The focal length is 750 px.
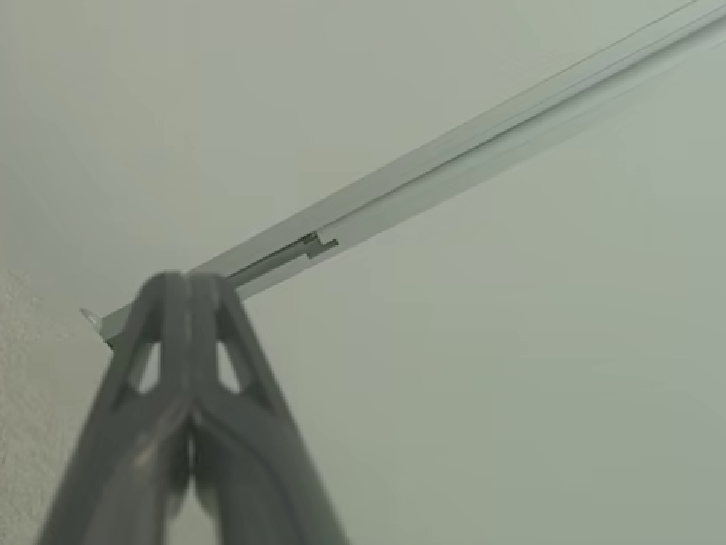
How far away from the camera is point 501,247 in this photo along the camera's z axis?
32.92 inches

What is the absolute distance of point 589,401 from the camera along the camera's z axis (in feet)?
3.160

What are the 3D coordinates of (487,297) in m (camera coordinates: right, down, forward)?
(0.132, 0.026, 0.863)

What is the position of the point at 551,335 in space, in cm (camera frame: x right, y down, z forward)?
(20.7, 7.0, 90.5)

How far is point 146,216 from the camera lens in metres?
0.713

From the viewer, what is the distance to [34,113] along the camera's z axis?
2.076 feet

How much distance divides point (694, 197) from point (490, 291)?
0.229m

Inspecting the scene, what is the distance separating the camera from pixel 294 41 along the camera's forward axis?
66.8 cm

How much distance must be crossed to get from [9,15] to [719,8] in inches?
25.54

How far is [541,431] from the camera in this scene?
972 mm

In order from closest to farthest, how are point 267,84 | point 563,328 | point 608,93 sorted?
point 267,84
point 608,93
point 563,328

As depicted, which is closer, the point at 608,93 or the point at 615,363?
the point at 608,93

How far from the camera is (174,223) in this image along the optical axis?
0.725m

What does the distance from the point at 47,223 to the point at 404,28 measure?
15.22 inches

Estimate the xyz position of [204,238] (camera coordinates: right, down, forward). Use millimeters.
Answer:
(-160, -35, 742)

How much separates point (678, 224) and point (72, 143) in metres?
0.639

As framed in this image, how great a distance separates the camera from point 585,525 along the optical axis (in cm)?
106.9

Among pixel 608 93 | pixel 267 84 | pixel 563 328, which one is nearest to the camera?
pixel 267 84

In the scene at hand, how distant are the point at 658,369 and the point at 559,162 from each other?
31.0cm

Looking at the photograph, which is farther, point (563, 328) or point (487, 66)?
point (563, 328)

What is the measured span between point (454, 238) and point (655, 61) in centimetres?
25.1

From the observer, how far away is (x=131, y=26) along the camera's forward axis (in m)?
0.621

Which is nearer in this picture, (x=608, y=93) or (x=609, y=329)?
(x=608, y=93)
